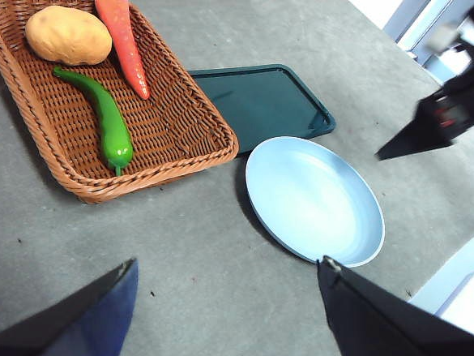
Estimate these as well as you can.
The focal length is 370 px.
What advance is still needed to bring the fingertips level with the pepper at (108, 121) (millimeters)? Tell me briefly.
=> 270 millimeters forward.
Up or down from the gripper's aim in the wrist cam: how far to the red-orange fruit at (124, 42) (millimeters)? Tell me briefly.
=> Just 88 millimeters up.
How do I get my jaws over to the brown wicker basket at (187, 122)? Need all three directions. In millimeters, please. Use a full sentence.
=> 50 millimeters left, 0 millimeters up and 324 millimeters forward to get there.
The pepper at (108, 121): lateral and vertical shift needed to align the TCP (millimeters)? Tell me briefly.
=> Go 126 millimeters left and 10 millimeters up.
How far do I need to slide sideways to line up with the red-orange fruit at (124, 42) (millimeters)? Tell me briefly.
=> 128 millimeters left, roughly.
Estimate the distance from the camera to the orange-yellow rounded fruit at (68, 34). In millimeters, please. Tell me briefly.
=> About 408 millimeters from the camera.
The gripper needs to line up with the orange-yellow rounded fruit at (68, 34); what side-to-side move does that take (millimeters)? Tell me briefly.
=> Close to 178 millimeters left.
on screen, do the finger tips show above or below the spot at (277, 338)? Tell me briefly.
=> In the photo, the finger tips are above the spot at (277, 338).
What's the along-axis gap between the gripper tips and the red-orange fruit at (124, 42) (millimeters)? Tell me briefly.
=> 370 millimeters ahead.
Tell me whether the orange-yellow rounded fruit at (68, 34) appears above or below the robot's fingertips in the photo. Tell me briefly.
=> The orange-yellow rounded fruit at (68, 34) appears above the robot's fingertips in the photo.
